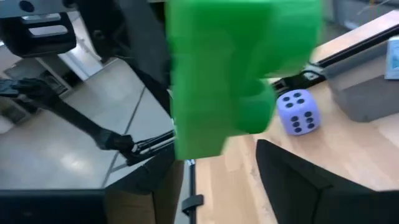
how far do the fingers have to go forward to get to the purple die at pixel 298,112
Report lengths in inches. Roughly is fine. 12
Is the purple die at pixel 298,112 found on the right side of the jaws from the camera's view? Yes
